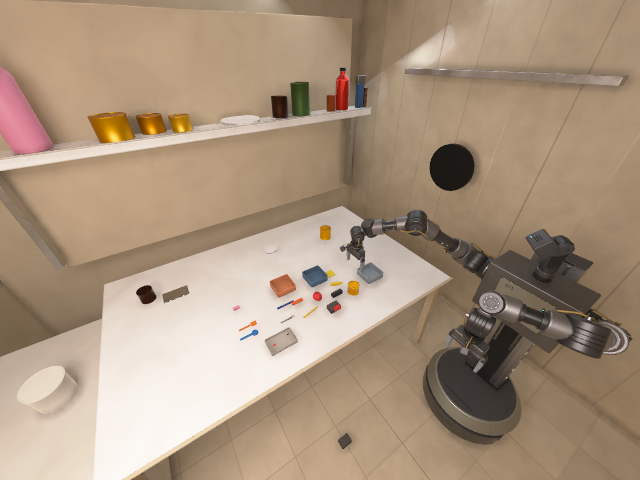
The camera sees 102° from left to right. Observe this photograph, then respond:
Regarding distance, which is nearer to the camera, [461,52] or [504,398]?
[504,398]

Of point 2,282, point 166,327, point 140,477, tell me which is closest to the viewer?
point 140,477

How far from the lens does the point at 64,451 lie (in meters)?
1.206

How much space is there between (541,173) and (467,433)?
163.8 centimetres

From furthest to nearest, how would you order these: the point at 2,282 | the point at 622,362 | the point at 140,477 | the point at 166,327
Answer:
the point at 2,282, the point at 622,362, the point at 166,327, the point at 140,477

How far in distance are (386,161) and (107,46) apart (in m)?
2.236

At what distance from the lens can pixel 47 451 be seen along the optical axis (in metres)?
1.207

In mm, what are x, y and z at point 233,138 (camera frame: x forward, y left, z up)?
(2015, 670, 786)

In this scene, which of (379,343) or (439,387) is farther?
(379,343)

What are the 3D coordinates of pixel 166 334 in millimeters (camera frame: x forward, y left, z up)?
(1430, 844, -519)

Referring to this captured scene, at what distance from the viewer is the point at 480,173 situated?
1.914 metres

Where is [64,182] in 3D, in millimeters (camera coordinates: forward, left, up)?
(1608, 1579, 355)

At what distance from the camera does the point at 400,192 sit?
8.648 ft

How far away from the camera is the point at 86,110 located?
4.946ft

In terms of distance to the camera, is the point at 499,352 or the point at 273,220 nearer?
the point at 499,352

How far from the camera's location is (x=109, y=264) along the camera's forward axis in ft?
7.237

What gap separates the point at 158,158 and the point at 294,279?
1.268 meters

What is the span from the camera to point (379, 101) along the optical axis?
248.7 centimetres

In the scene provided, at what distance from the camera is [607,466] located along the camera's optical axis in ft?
5.005

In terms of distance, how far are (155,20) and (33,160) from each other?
3.302 ft

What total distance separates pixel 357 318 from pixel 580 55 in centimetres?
177.8

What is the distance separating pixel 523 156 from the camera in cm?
165.7

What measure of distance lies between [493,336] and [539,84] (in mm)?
1472
